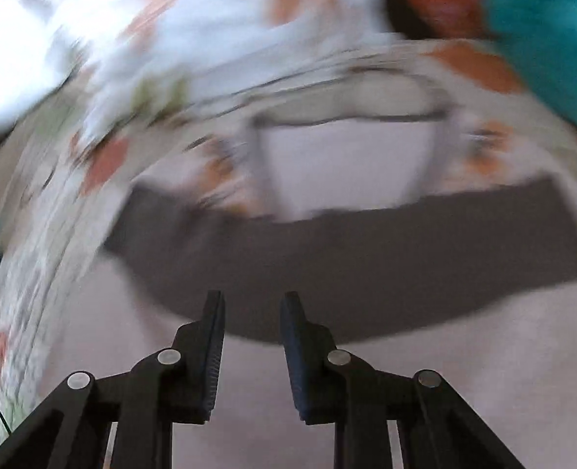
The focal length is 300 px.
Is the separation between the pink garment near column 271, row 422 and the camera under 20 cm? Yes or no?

Yes.

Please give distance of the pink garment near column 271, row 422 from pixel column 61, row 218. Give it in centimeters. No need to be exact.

35 cm.

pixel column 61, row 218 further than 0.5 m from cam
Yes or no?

No.

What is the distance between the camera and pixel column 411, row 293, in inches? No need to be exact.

6 in.

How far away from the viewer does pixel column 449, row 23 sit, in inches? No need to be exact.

10 in.

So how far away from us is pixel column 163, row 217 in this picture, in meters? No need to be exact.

0.24 m.

